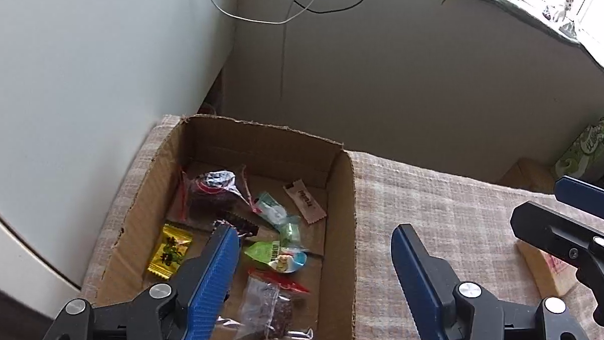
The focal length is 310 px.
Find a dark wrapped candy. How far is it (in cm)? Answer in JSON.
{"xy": [213, 190], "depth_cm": 25.5}
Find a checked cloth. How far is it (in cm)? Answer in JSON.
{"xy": [447, 217], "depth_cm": 34.1}
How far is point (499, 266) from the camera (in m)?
0.306
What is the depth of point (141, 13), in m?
0.252
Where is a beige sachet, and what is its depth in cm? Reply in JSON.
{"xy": [304, 200], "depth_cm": 30.6}
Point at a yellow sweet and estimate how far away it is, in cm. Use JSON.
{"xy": [169, 251], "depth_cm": 23.4}
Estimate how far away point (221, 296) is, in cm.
9.3
